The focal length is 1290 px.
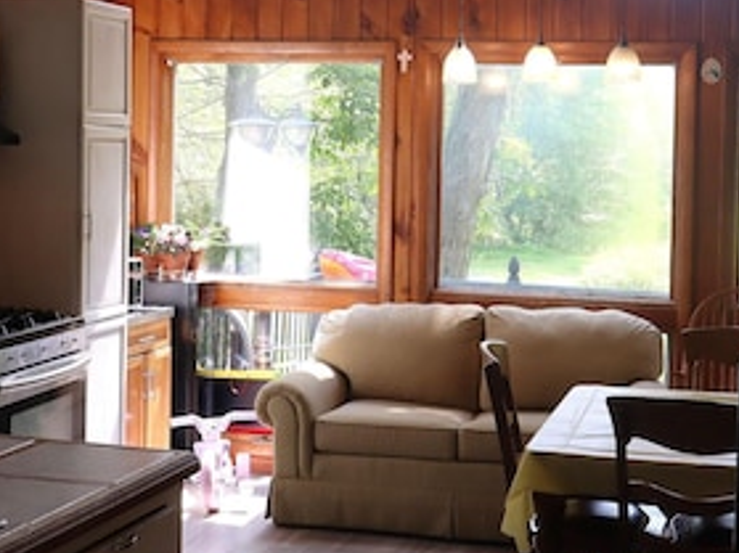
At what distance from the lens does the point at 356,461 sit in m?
5.45

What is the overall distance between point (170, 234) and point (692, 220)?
250cm

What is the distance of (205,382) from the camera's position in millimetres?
6514

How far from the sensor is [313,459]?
5479mm

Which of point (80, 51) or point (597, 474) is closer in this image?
point (597, 474)

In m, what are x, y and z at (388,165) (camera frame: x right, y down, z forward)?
(0.09, -0.55, 6.34)

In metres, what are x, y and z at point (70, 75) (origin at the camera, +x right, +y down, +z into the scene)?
(-1.20, -0.81, 5.09)

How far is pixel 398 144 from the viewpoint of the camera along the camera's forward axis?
633 cm

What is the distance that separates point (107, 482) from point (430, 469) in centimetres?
307

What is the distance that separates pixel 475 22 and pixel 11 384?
115 inches

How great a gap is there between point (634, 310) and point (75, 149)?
106 inches

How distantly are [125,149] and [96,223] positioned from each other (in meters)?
0.42

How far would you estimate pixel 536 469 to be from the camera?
11.9ft

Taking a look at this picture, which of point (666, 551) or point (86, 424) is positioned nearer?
point (666, 551)

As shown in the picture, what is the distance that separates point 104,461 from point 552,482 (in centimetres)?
148

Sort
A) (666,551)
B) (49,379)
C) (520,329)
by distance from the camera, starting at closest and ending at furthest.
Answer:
1. (666,551)
2. (49,379)
3. (520,329)

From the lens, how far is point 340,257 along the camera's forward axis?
6497 millimetres

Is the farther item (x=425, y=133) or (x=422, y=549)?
(x=425, y=133)

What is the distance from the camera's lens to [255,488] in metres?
6.13

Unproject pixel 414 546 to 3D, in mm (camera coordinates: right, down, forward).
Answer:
(180, 1090, 5323)

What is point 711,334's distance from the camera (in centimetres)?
503

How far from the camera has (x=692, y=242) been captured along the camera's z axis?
605cm

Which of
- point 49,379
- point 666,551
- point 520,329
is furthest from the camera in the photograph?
point 520,329
